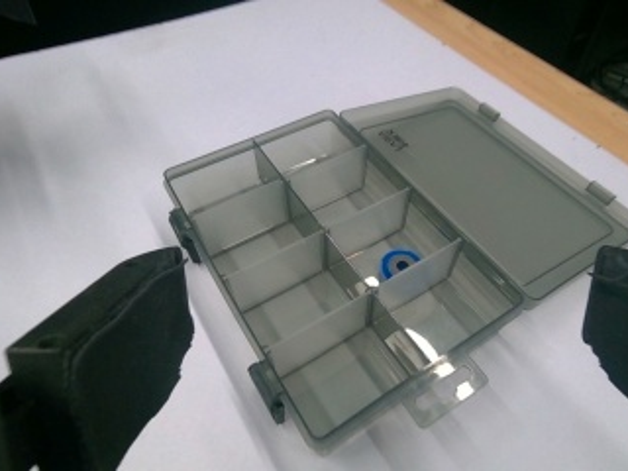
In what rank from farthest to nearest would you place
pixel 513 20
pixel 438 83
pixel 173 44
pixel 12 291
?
pixel 513 20 → pixel 173 44 → pixel 438 83 → pixel 12 291

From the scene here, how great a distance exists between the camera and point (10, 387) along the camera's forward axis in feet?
0.198

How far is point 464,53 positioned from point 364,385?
0.397 m

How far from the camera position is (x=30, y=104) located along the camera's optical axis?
0.402m

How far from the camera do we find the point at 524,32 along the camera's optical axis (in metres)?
1.429

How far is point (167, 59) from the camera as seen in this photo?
1.466 feet

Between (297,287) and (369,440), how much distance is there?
0.100 metres

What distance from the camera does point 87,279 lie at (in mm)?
285

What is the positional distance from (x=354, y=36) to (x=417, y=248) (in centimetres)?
29.6

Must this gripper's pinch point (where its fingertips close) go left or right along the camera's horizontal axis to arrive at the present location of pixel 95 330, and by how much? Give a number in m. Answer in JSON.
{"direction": "left", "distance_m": 0.049}

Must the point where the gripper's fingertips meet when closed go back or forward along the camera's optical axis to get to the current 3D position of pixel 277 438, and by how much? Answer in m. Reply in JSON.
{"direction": "forward", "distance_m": 0.109}

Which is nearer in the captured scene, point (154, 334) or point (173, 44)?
point (154, 334)

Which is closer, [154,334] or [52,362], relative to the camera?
[52,362]

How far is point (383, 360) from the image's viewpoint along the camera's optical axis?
0.242 metres

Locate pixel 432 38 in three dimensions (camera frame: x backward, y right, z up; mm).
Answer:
(-466, 133, 221)

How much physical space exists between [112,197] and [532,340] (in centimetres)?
30.7

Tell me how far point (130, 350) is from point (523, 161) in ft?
1.106

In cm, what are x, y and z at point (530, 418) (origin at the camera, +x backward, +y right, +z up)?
(-21.9, 11.6, -9.8)

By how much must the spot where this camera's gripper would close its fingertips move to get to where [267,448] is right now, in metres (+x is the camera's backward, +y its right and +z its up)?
(-0.106, -0.040, -0.101)

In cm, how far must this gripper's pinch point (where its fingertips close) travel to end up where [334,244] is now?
13.1

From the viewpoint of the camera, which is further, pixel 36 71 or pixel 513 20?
pixel 513 20

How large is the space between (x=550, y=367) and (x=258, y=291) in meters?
0.175

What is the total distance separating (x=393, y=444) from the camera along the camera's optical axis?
0.706 ft

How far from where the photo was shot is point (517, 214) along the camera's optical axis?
298mm

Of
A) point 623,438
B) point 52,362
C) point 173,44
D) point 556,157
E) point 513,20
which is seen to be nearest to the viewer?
point 52,362

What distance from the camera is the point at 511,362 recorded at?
9.38 inches

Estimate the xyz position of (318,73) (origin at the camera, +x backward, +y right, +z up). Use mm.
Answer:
(-428, 6, 162)
